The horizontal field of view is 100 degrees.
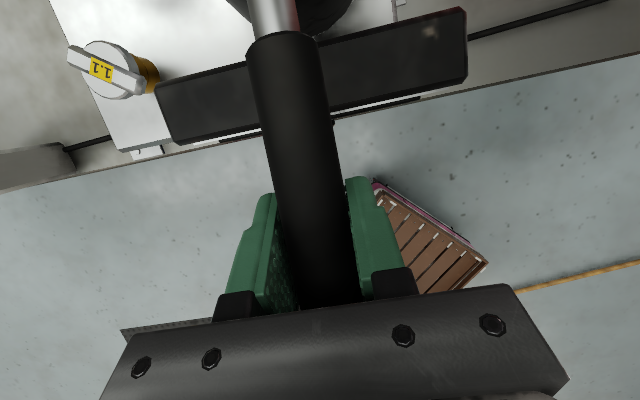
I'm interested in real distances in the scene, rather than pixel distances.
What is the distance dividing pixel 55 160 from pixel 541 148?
1581 mm

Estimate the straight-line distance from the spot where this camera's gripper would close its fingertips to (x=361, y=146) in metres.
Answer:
1.139

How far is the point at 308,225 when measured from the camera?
9.8 cm

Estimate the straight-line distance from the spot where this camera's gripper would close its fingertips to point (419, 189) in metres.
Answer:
1.243

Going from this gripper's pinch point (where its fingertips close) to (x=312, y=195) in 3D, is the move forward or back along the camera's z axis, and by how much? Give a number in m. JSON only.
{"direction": "back", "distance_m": 0.034}

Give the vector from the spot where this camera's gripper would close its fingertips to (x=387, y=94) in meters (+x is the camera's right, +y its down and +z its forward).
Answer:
(0.042, -0.074, 0.039)

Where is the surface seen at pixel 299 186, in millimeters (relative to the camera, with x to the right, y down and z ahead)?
(-7, -5, 97)

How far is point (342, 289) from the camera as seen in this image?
102mm

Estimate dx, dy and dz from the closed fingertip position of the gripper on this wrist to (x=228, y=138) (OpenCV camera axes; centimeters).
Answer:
(-7.0, -5.4, 7.5)

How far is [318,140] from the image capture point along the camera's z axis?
0.097 meters

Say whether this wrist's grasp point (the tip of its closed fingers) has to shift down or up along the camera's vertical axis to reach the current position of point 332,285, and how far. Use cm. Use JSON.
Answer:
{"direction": "down", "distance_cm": 2.5}

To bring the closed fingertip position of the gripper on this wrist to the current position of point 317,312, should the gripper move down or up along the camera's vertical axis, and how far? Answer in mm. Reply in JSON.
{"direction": "down", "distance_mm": 20}

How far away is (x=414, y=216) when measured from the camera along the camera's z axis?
41.15 inches

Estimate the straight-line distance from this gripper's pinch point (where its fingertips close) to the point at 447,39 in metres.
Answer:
0.128

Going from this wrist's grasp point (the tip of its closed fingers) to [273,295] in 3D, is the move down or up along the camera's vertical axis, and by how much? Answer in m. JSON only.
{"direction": "down", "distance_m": 0.023}

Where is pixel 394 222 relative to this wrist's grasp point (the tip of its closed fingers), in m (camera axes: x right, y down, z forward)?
(0.291, 0.080, 0.927)

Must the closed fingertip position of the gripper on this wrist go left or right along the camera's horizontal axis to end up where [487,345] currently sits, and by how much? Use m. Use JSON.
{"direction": "right", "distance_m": 0.032}

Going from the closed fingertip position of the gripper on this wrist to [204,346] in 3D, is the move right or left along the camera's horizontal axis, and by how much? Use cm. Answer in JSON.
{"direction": "left", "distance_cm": 2.8}

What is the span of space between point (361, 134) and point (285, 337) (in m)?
1.207

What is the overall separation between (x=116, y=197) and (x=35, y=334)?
4.034 feet
